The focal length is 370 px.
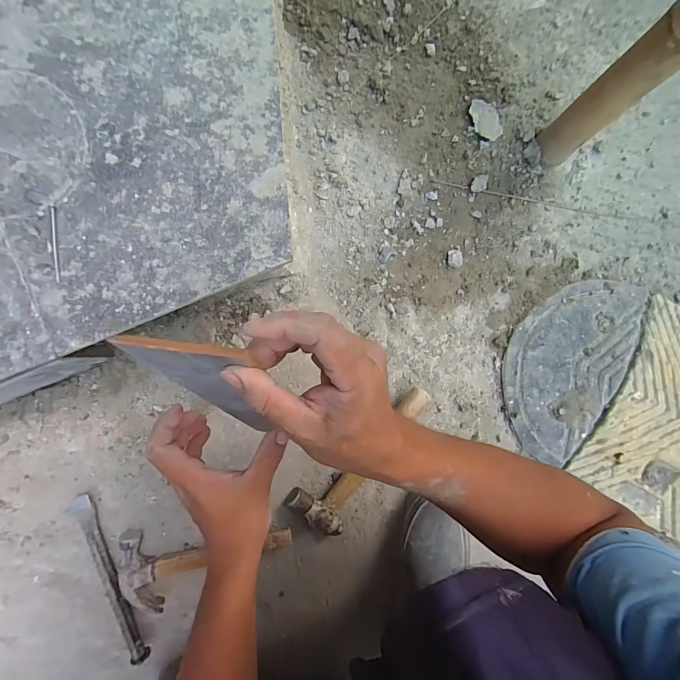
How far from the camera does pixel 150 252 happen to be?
375 mm

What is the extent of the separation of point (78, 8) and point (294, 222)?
0.996 feet

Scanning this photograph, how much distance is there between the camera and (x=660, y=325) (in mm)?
575

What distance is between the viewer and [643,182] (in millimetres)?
620

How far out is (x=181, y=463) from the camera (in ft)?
0.960

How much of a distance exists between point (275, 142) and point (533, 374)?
0.489m

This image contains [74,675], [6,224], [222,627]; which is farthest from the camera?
[74,675]

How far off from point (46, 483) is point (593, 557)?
1.969 feet

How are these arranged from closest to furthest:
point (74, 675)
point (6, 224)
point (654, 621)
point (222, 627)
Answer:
1. point (654, 621)
2. point (222, 627)
3. point (6, 224)
4. point (74, 675)

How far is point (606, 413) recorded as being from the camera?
54.9cm

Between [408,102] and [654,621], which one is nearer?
[654,621]

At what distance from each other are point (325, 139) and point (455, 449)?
505mm

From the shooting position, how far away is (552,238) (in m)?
0.599

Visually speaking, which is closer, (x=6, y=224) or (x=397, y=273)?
(x=6, y=224)

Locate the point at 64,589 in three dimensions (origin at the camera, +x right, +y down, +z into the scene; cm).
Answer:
(-36.0, 32.5, 47.6)

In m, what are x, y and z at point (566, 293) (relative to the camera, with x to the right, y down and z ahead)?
(0.364, -0.075, 0.588)

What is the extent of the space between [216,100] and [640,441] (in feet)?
2.374

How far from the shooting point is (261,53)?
382 mm

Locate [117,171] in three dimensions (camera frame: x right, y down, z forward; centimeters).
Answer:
(-22.8, -17.4, 37.5)

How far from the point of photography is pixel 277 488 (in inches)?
21.37

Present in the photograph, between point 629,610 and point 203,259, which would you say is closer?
point 629,610

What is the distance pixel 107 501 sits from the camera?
0.480m

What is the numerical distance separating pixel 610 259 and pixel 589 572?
545mm
